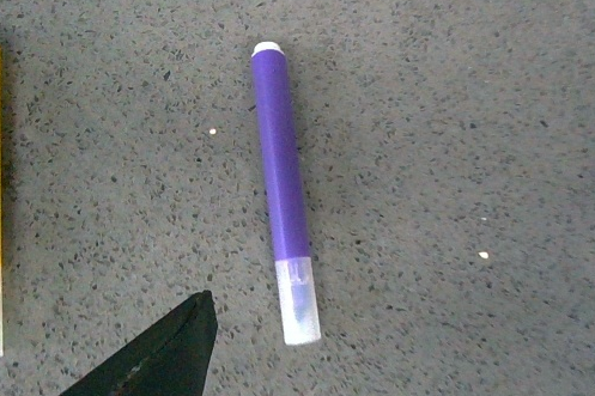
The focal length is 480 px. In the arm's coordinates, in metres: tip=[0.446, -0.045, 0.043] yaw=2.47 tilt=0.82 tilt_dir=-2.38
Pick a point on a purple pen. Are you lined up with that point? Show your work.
Purple pen: pixel (268, 60)
Where the gripper would land if it went straight down: (337, 331)
Offset right in the picture ≈ -0.038 m
Offset up in the picture ≈ 0.113 m
Picture right, in the arm's axes = (cos(yaw), sin(yaw)) = (cos(2.47), sin(2.47)) = (-0.783, 0.622)
Picture up, in the arm's axes = (-sin(yaw), cos(yaw)) = (-0.622, -0.783)
Move = offset right · picture right + offset up · picture up = -0.038 · (-0.783, 0.622) + 0.113 · (-0.622, -0.783) = (-0.041, -0.112) m
New position = tip + move = (0.446, -0.045) + (-0.041, -0.112) = (0.405, -0.157) m
Length of the move = √((-0.041)² + (-0.112)²) = 0.119 m
Lined up (within 0.02 m)? 0.119 ≥ 0.02, so no
